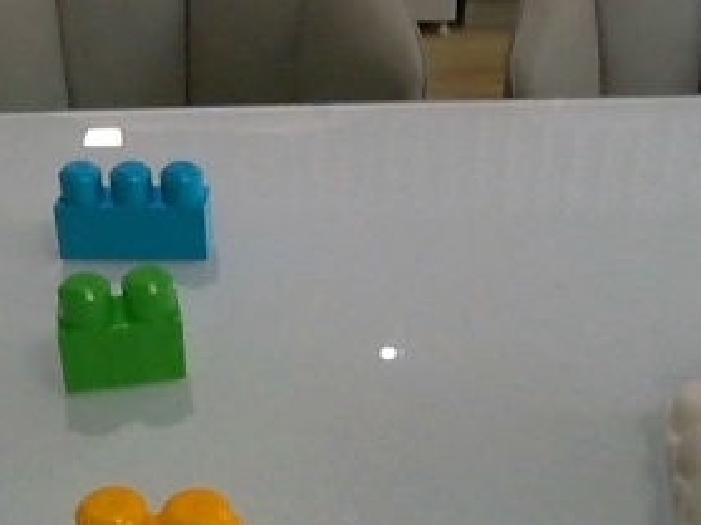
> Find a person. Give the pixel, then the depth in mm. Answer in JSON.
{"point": null, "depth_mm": null}
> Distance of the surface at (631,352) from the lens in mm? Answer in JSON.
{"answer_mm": 566}
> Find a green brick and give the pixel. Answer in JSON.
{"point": [124, 330]}
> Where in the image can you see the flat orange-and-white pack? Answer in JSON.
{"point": null}
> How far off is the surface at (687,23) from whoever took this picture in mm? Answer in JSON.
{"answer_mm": 1061}
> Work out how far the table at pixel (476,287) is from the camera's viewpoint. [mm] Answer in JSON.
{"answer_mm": 626}
